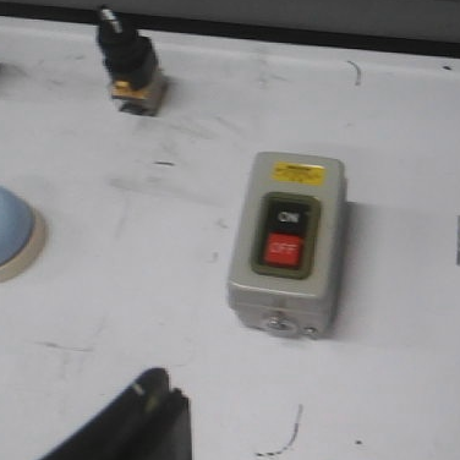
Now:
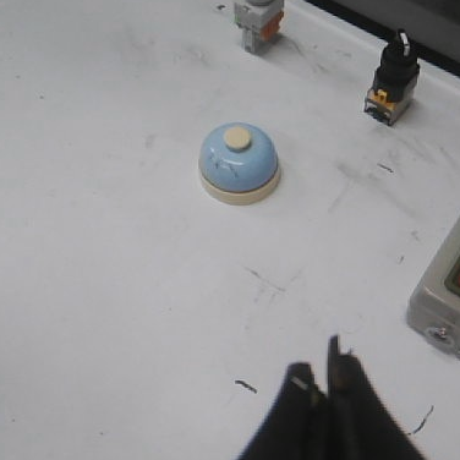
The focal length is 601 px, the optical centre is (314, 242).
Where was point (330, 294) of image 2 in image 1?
[147, 330]
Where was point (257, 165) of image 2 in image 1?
[3, 227]
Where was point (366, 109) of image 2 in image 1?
[121, 108]
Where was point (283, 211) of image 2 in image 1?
[61, 260]
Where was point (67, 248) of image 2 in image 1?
out of view
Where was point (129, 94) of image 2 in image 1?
out of view
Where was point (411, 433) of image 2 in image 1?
[287, 447]
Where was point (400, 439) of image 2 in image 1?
on the gripper
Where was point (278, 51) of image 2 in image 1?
[0, 83]
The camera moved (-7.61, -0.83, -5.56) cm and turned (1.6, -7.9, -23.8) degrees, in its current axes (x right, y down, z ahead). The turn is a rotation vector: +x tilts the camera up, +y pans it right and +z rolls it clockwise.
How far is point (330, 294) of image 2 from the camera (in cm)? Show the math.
Match in image 1: (147, 330)
Lens distortion: small
Corrected for the turn = (147, 330) rotated by (-1.6, 7.9, 23.8) degrees = (207, 288)
Parallax in x = 207 - 330 = -123 px
Pixels from centre = 207 - 314 = -107 px
Depth = (focal length · move right - pixels from centre · move ahead) / parallax = (601 · (-7.61) - (-107) · (-5.56)) / (-123) = (-4573.61 - 594.92) / (-123) = -5168.53 / (-123) = 42.0 cm
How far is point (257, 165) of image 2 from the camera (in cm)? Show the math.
Match in image 1: (3, 227)
Lens distortion: small
Corrected for the turn = (3, 227) rotated by (-1.6, 7.9, 23.8) degrees = (127, 143)
Parallax in x = 127 - 257 = -130 px
Pixels from centre = 127 - 314 = -187 px
Depth = (focal length · move right - pixels from centre · move ahead) / parallax = (601 · (-7.61) - (-187) · (-5.56)) / (-130) = (-4573.61 - 1039.72) / (-130) = -5613.33 / (-130) = 43.2 cm
